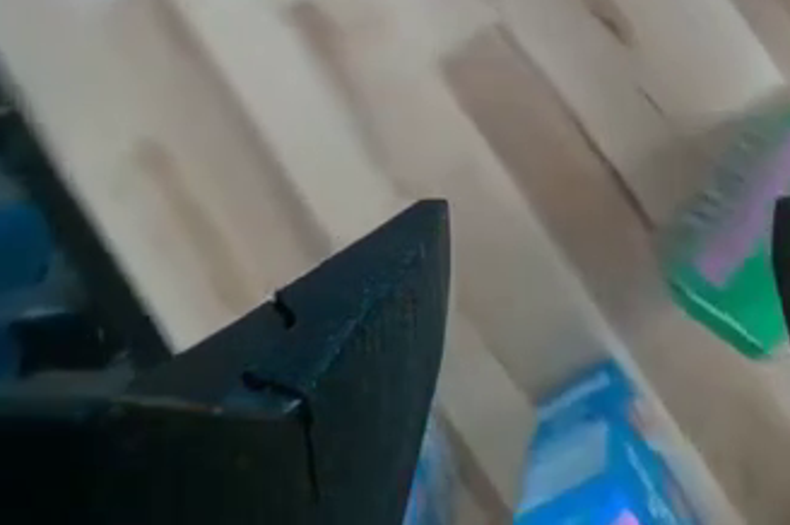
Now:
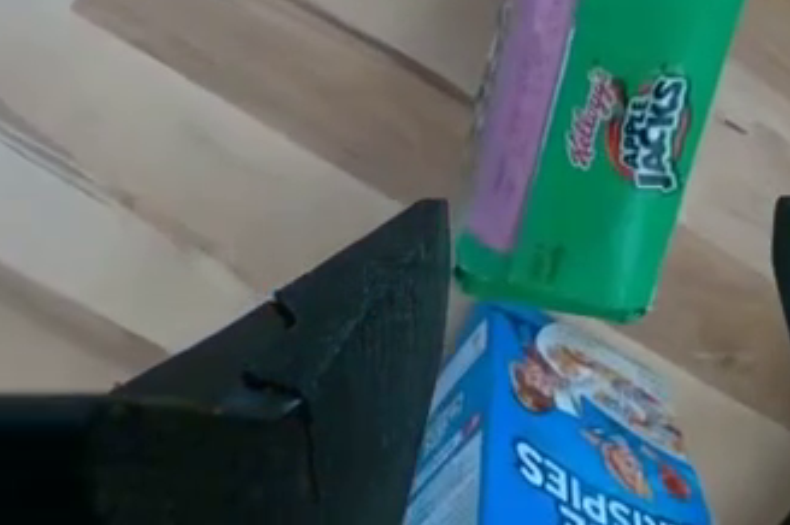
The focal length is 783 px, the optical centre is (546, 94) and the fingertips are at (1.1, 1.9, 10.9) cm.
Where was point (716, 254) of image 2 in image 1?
[771, 404]
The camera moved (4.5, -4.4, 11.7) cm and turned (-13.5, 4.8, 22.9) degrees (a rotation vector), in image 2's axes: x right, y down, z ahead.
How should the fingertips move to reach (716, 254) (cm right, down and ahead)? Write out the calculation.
Match in image 1: (771, 404)
Lens distortion: small
Corrected for the turn = (771, 404) rotated by (13.5, -4.8, -22.9) degrees = (754, 116)
Parallax in y = 116 − 254 = -138 px
Pixels from centre = 116 − 94 = 22 px
Depth = (focal length × move down − pixels from centre × move ahead) ÷ parallax = (783 × (-4.4) − 22 × 11.7) ÷ (-138) = (-3445.2 − 257.4) ÷ (-138) = -3702.6 ÷ (-138) = 26.8 cm
Right of the camera = (x − centre x) × depth ÷ focal length = (716 − 546) × 26.8 ÷ 783 = 5.8 cm
Down from the camera = (y − centre y) × depth ÷ focal length = (254 − 94) × 26.8 ÷ 783 = 5.5 cm
From the fingertips = (right, down, depth) − fingertips = (5.8, 5.5, 26.8) − (1.1, 1.9, 10.9) = (4.7, 3.6, 15.9) cm
Between the fingers? no
